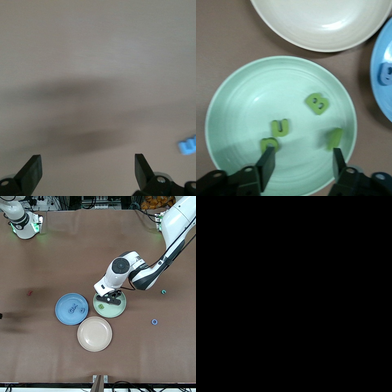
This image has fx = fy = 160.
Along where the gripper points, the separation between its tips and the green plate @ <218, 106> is 1.7 inches.
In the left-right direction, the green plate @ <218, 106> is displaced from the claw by 4.4 inches left.
